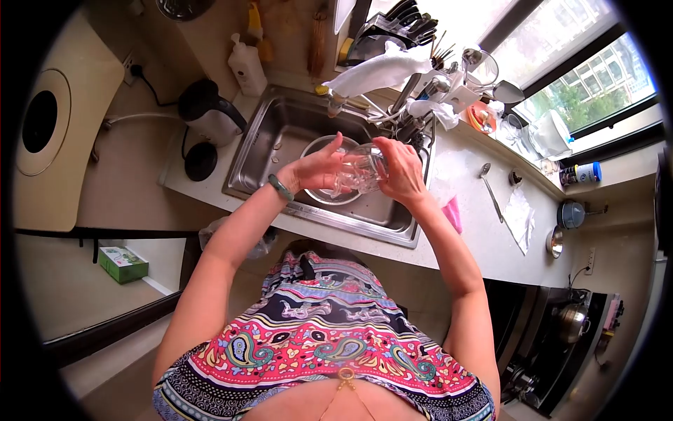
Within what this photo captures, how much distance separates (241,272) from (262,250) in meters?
1.09

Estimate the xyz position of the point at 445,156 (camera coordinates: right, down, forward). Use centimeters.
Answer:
(40.6, -18.5, 78.1)

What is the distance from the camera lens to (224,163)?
64.7 centimetres

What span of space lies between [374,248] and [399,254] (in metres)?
0.09

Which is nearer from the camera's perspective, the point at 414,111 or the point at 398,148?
the point at 398,148

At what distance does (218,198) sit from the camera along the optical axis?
25.15 inches

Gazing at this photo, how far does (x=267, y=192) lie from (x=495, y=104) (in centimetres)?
88.2

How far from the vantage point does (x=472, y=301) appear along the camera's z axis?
12.09 inches

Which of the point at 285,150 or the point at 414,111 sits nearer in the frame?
the point at 414,111

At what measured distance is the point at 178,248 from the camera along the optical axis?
3.987 ft

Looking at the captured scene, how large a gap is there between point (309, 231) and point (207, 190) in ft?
1.25

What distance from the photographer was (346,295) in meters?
0.39

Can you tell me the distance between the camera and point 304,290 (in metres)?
0.36

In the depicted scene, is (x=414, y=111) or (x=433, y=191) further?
(x=433, y=191)

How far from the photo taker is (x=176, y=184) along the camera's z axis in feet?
2.08

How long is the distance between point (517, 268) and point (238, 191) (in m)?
1.23

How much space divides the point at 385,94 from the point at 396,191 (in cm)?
54.4

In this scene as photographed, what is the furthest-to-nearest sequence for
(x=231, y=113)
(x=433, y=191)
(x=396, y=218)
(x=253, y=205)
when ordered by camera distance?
(x=396, y=218) → (x=433, y=191) → (x=231, y=113) → (x=253, y=205)

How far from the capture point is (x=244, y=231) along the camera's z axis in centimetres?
34.4

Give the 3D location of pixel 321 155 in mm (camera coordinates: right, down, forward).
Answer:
(-39, -85, 385)

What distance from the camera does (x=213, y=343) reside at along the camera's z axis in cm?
16.7

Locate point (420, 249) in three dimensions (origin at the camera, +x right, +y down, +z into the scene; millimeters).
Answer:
(262, 159, 693)

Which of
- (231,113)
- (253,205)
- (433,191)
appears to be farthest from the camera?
(433,191)
